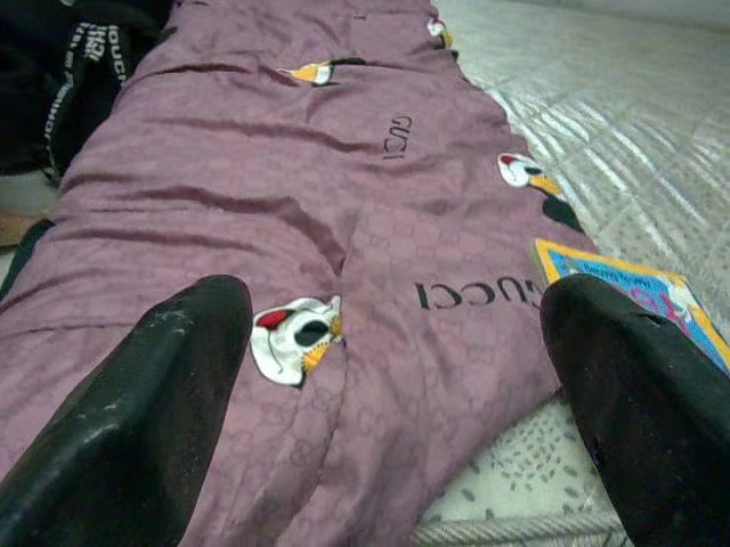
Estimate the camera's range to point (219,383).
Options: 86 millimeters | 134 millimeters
86 millimeters
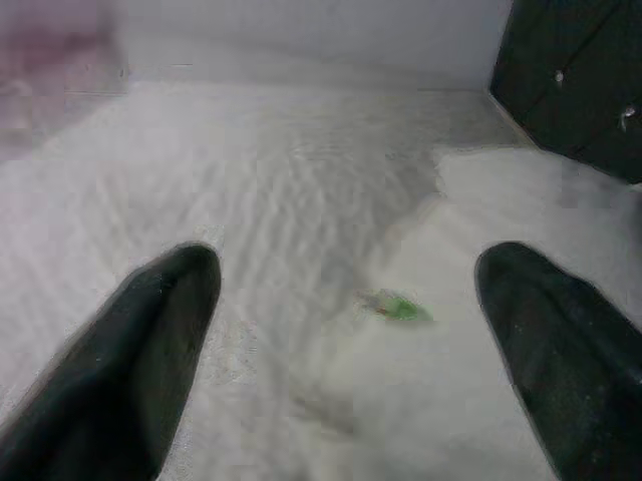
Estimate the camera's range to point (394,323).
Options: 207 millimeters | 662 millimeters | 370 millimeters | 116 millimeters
370 millimeters
